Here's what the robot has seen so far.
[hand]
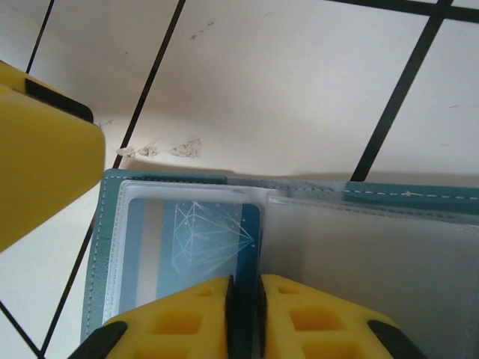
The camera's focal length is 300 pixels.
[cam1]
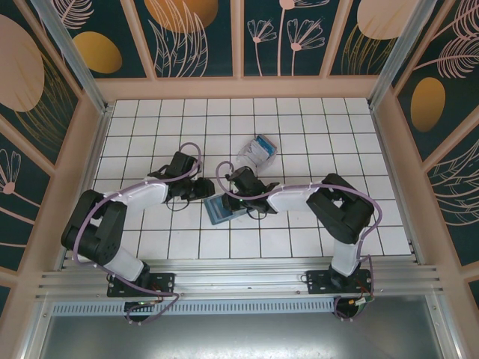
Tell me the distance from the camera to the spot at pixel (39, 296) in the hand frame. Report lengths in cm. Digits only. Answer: 15.5
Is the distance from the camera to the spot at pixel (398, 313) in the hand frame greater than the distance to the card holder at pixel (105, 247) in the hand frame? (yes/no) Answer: no
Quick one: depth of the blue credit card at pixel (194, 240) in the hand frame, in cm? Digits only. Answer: 10.2
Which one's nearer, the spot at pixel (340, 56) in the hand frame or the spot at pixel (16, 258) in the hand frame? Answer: spot at pixel (340, 56) in the hand frame
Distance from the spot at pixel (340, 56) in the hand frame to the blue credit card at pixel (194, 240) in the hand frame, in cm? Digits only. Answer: 7.9
